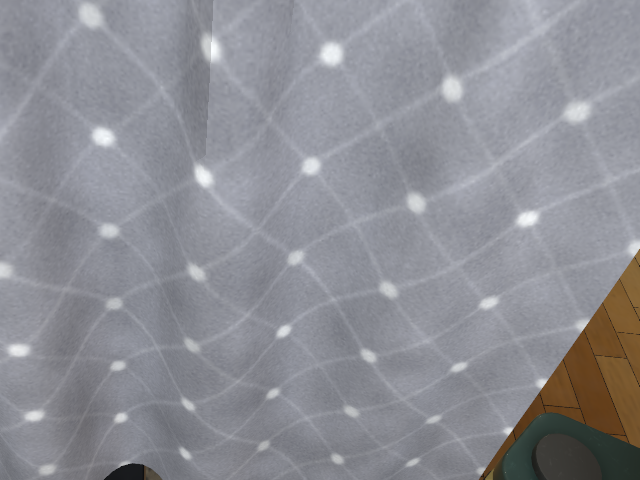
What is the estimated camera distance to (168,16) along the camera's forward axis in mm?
243

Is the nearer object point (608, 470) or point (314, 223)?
point (314, 223)

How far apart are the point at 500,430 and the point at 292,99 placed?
285 millimetres

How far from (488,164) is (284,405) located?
23.6cm

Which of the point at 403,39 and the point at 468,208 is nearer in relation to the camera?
the point at 403,39

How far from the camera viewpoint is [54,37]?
24.4cm

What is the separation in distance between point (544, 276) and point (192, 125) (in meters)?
0.198

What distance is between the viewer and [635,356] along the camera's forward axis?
4.615 ft

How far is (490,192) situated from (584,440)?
801mm

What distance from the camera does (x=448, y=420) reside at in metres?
0.420

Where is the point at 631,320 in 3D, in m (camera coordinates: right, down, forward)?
(0.775, 0.200, 1.492)

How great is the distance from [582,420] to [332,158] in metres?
1.177

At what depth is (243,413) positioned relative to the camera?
0.398 meters

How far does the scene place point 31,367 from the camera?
337 millimetres

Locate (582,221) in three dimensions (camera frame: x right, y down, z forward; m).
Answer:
(0.128, -0.009, 0.292)

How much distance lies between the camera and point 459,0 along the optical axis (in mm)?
233

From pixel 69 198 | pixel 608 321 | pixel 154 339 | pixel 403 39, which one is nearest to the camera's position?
pixel 403 39

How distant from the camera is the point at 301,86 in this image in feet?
0.866

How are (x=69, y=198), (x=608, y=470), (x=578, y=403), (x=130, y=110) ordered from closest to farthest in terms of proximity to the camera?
1. (x=130, y=110)
2. (x=69, y=198)
3. (x=608, y=470)
4. (x=578, y=403)

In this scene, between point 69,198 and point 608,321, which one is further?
point 608,321

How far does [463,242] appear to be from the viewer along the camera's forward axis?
0.966 feet

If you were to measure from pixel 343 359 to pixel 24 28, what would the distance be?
253 millimetres

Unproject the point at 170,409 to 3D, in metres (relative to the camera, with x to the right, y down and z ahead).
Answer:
(-0.101, 0.115, 0.407)
